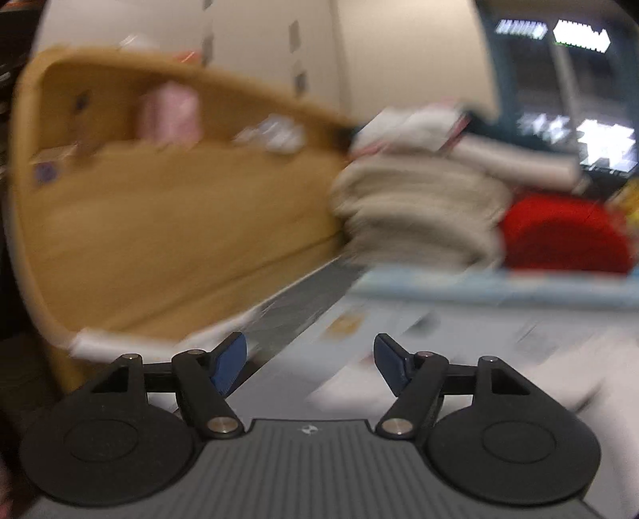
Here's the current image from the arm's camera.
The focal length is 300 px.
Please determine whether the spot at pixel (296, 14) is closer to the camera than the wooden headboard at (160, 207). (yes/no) no
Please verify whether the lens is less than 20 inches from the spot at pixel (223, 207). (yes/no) no
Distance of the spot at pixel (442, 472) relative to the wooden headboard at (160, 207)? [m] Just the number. 0.574
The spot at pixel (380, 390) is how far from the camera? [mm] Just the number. 395
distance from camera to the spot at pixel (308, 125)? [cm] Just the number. 103.1
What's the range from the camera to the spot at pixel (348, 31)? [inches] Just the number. 51.9
